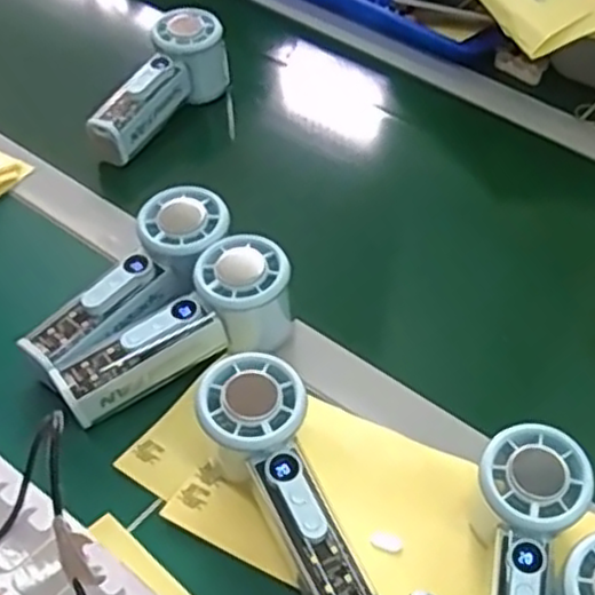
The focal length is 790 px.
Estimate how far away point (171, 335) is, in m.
0.467
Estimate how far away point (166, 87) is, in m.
0.619
